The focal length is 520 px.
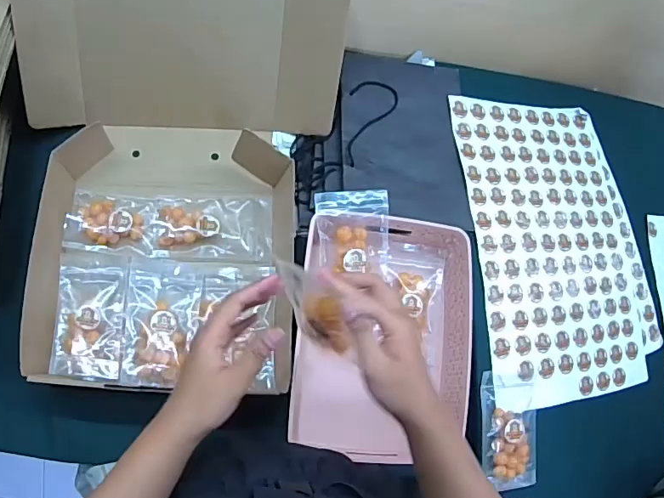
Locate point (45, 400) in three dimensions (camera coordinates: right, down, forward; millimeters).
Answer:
(-364, 205, 585)

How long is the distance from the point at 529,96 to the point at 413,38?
0.250m

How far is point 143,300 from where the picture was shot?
64.6cm

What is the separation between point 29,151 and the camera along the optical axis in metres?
0.719

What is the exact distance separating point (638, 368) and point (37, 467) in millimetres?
1449

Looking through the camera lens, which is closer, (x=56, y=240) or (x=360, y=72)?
(x=56, y=240)

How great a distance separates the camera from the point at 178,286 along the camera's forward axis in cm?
67.6

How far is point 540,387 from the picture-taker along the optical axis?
0.717 meters

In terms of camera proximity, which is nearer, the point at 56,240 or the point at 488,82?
the point at 56,240

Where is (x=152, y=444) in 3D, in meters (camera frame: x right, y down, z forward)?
(-0.145, 0.167, 0.398)

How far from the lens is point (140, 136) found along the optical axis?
2.478 ft

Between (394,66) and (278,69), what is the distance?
22.7cm

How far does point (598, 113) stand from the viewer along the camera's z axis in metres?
0.908

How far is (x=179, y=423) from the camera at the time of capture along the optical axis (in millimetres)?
400

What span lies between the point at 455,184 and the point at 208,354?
0.504 m

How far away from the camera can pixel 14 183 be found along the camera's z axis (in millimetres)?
684

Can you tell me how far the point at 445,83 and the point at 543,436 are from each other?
58.9 cm

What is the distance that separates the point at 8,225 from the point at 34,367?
0.240m

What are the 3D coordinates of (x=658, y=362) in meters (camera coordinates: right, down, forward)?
(0.583, 0.207, 0.776)

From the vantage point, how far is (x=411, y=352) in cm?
42.4
